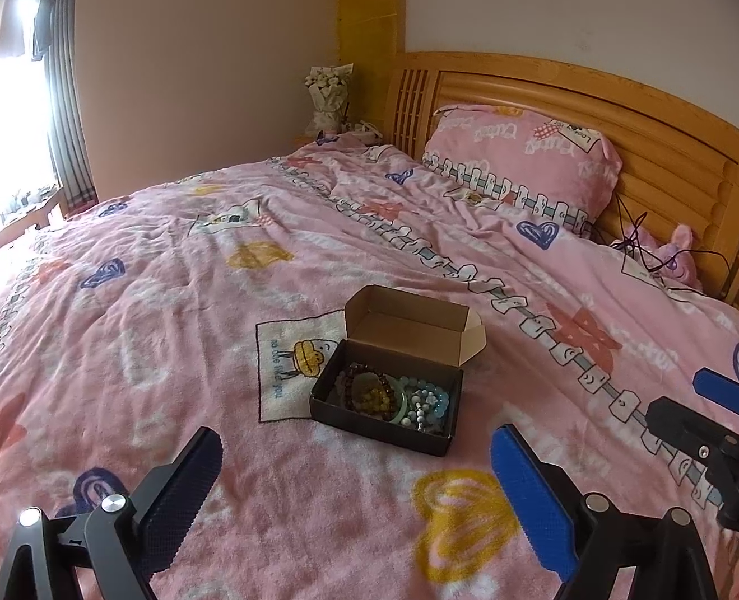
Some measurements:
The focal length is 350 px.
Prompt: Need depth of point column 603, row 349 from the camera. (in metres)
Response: Approximately 0.463 metres.

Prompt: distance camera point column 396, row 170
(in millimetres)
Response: 1139 millimetres, roughly.

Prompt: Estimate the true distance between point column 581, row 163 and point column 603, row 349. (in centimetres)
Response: I'd say 56.2 centimetres.

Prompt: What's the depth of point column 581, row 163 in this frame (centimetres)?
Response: Somewhere near 74.5 centimetres.

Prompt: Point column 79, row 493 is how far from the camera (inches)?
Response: I'd say 9.0 inches.

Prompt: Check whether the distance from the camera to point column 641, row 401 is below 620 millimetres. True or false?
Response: true

